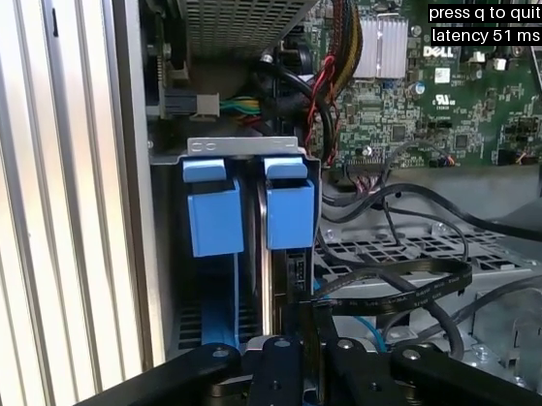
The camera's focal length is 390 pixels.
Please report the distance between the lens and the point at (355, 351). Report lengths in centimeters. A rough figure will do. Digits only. 10
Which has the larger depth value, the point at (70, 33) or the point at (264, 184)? point at (70, 33)
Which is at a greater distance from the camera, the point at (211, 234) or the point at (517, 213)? point at (517, 213)
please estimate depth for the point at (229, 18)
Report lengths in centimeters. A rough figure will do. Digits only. 17
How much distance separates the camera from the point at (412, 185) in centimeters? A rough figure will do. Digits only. 33
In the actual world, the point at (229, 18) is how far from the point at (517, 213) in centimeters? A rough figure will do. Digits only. 26
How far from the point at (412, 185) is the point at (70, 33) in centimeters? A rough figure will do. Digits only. 29
